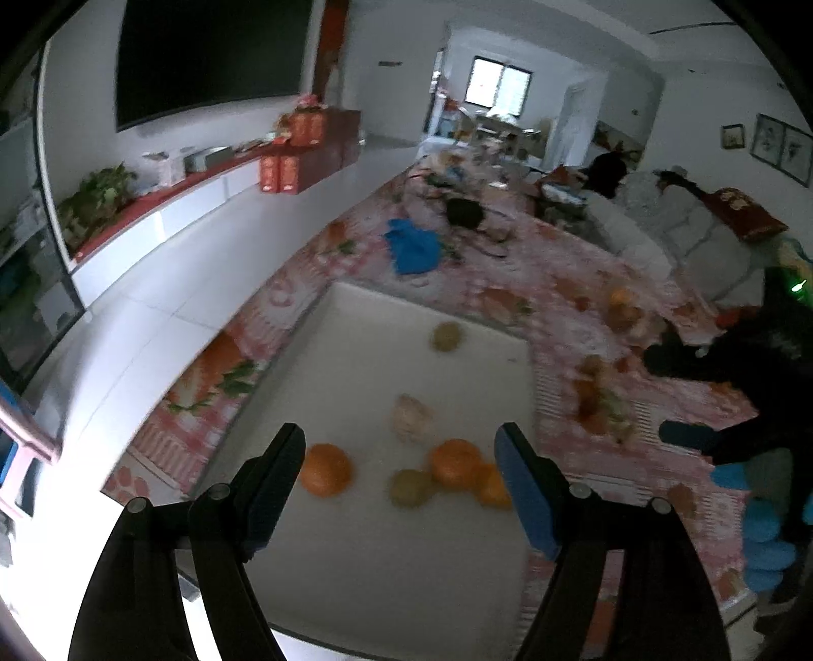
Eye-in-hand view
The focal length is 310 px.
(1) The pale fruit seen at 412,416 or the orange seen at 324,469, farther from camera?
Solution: the pale fruit
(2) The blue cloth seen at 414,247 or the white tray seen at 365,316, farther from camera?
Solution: the blue cloth
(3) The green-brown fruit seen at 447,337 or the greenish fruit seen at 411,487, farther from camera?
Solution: the green-brown fruit
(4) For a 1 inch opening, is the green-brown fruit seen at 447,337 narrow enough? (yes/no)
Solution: no
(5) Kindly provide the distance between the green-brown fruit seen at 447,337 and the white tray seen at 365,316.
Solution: ~3.4 inches
